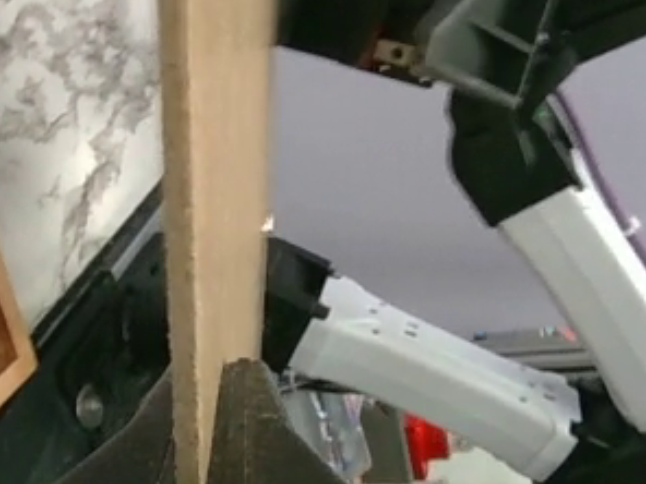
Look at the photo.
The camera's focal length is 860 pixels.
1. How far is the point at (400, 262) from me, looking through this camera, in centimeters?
92 cm
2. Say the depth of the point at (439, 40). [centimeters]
30 cm
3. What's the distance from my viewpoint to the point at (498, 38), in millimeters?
349 mm
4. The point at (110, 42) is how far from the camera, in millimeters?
653 mm
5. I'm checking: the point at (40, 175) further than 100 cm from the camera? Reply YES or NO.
NO
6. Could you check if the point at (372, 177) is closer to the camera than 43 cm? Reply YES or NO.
NO
